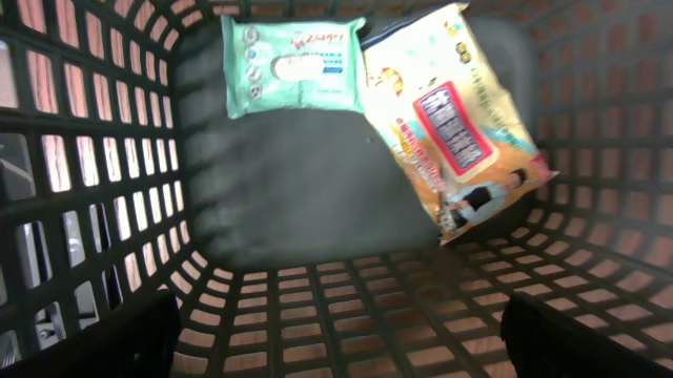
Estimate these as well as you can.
Estimate how far from the lens point (80, 98) is. (in cm) No need to be exact. 17 centimeters
Is point (33, 228) more in the foreground than point (73, 205)? Write 1 for yes and 0 for no. 1
Judging by depth only, is point (475, 212) nearer to the viewer than point (62, 303)? Write 1 for yes and 0 for no. 0
Does the camera see point (466, 308) from a shorter distance than point (63, 186)? Write 1 for yes and 0 for no. 0
